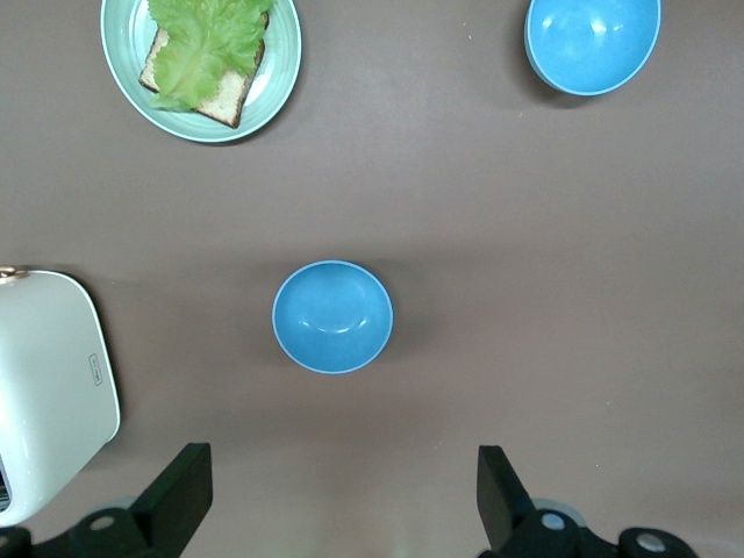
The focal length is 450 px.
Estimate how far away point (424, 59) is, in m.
0.487
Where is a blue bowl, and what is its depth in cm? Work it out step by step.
Position in the image: (331, 316)
Opposite edges: (272, 317), (392, 317)
Size in the image = 392 - 272 = 120 px
Real size ≈ 13.5 cm
Distance = focal length * real size / size in the image = 450 * 13.5 / 120 = 50.6 cm
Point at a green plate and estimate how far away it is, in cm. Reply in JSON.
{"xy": [128, 26], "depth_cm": 45.7}
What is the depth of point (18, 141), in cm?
49.0
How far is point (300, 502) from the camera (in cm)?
62.5
